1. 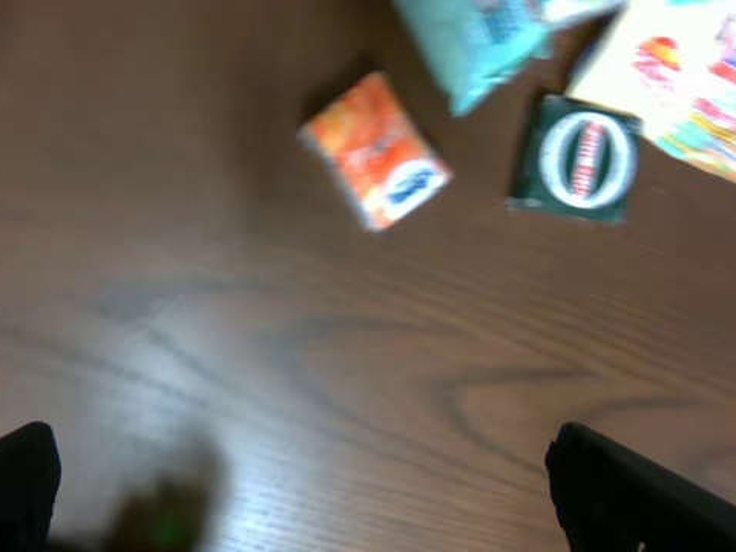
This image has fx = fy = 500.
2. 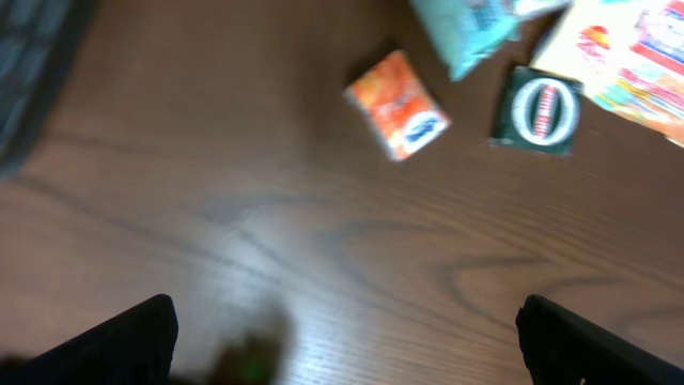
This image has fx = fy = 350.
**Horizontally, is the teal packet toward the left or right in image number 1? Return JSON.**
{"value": "right"}

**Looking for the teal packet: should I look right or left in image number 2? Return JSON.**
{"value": "right"}

